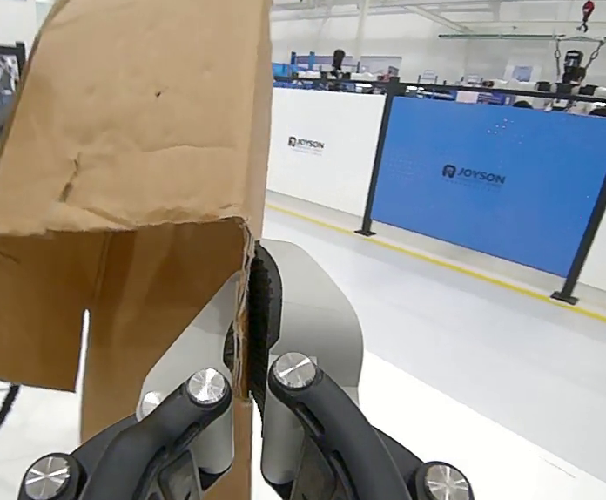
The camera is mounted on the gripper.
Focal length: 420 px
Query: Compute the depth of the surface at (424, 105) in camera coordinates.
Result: 3.04 m.
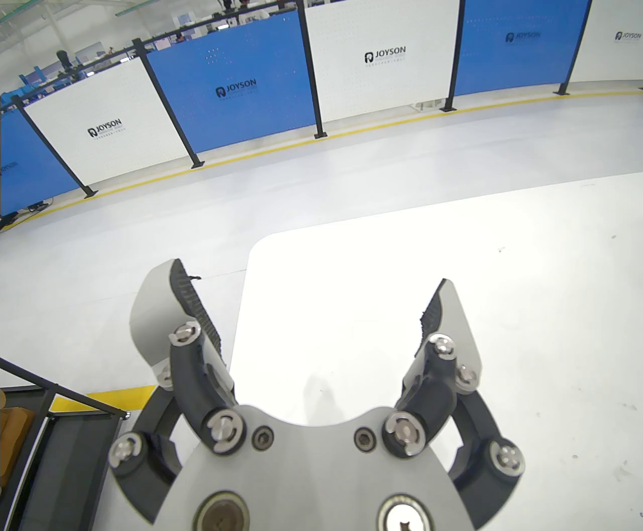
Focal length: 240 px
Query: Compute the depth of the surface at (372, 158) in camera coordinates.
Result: 2.09 m.
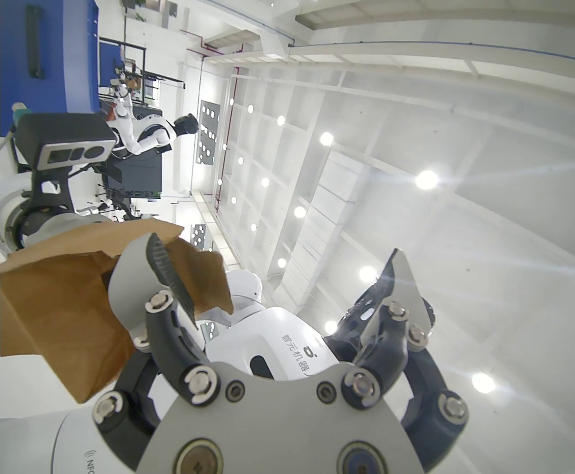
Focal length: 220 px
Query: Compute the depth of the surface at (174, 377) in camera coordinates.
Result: 0.06 m.
